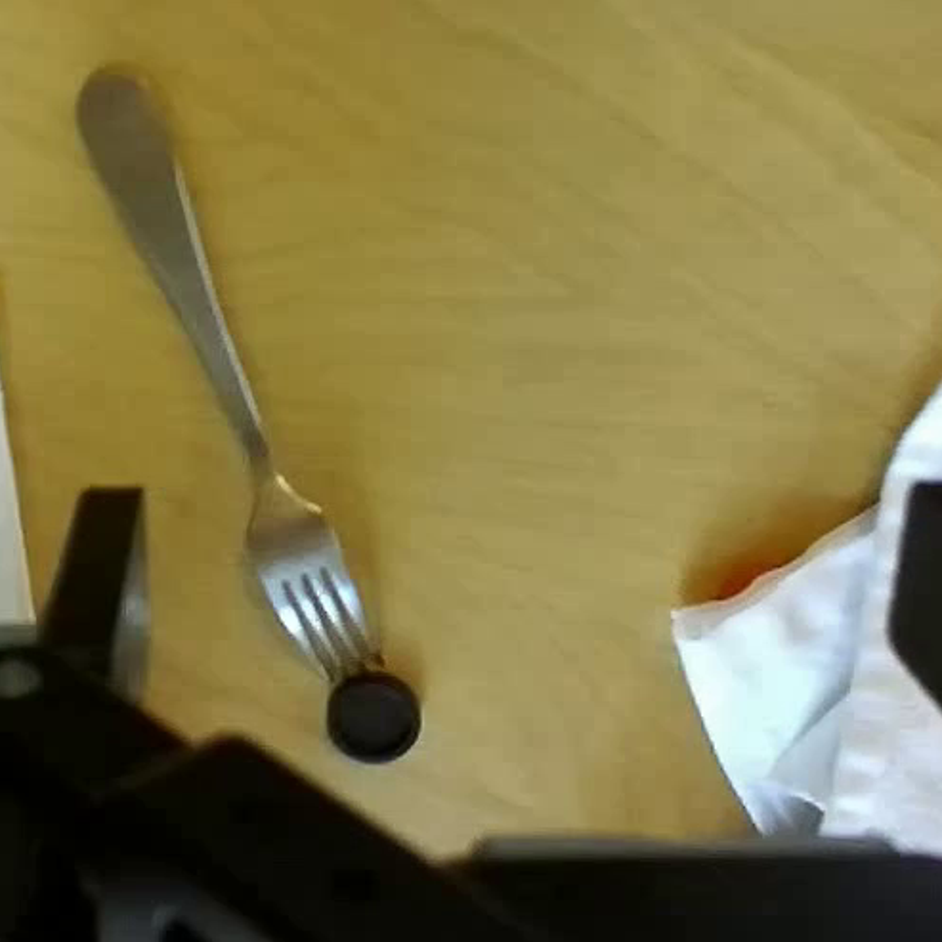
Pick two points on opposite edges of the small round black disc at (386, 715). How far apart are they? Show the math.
True size ≈ 3.1 cm
Endpoints: (327, 715), (421, 715)
Size in the image = 421 - 327 = 94 px
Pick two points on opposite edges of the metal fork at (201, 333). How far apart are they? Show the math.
True size ≈ 20.8 cm
Endpoints: (94, 73), (343, 679)
Size in the image = √((343 - 94)² + (679 - 73)²) = 655 px
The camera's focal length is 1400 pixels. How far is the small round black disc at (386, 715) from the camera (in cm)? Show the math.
Depth = focal length × true size / size in the image = 1400 × 3.1 / 94 = 46.2 cm
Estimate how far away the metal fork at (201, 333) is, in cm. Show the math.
Depth = focal length × true size / size in the image = 1400 × 20.8 / 655 = 44.5 cm
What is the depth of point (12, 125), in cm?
40.9
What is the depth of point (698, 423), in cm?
43.0
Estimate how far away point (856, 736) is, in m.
0.425
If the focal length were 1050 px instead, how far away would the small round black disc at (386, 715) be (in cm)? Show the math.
Depth = focal length × true size / size in the image = 1050 × 3.1 / 94 = 34.6 cm
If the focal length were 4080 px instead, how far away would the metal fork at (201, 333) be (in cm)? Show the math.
Depth = focal length × true size / size in the image = 4080 × 20.8 / 655 = 129.6 cm
